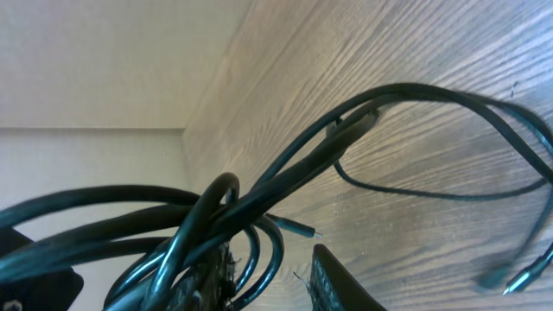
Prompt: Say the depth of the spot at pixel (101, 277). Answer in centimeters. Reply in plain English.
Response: From the lens, the spot at pixel (101, 277) is about 80.9 centimeters away.

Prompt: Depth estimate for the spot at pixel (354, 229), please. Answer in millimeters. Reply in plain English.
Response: The spot at pixel (354, 229) has a depth from the camera of 401 millimeters.

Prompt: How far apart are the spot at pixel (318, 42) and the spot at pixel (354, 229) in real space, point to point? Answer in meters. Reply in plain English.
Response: Measured in 3D, the distance from the spot at pixel (318, 42) to the spot at pixel (354, 229) is 0.288 meters.

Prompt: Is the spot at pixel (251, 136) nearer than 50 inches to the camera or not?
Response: yes

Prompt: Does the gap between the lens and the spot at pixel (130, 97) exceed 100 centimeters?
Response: no

